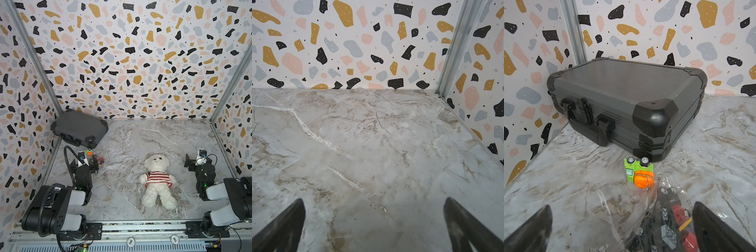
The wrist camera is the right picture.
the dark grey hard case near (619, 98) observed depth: 23.1 cm
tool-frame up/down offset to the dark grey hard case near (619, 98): up: 3.0 cm
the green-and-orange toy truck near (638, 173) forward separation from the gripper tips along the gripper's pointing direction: 10.1 cm
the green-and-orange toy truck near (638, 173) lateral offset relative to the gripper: right: 2.7 cm
